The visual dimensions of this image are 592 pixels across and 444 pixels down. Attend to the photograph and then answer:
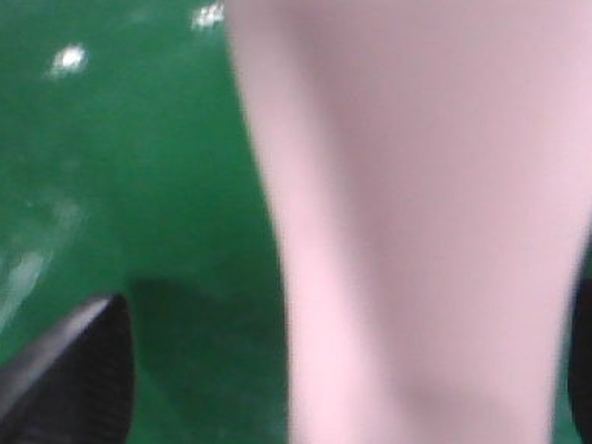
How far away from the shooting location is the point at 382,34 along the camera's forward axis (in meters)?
0.09

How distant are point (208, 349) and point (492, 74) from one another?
9.1cm

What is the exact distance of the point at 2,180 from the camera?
0.459 ft

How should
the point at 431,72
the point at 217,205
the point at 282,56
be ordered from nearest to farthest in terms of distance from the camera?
the point at 431,72
the point at 282,56
the point at 217,205

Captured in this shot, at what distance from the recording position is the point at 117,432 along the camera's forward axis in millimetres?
114

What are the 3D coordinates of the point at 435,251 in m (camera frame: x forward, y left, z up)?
(0.096, -0.018, -0.004)

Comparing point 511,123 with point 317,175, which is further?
point 317,175

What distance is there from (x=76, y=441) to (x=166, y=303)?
0.05m

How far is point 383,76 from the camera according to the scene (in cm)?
8.9

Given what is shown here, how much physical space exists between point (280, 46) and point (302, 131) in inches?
0.50

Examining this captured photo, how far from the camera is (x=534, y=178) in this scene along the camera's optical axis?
9.4cm

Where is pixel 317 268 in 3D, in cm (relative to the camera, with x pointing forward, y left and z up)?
(11.6, -0.3, -0.7)

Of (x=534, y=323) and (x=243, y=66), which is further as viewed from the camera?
(x=243, y=66)

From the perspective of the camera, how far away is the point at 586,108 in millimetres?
99

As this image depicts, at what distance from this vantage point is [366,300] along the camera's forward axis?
0.10 metres

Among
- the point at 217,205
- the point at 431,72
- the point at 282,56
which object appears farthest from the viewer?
the point at 217,205

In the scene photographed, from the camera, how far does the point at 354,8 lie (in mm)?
88

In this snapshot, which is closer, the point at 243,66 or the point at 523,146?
the point at 523,146

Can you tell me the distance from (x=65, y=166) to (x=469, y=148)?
79 mm

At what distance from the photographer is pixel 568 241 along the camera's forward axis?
12.0 centimetres

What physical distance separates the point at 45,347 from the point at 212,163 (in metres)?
0.05

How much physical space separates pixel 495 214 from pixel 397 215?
0.040 feet

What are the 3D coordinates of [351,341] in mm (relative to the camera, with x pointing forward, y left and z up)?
(105, -8, -16)
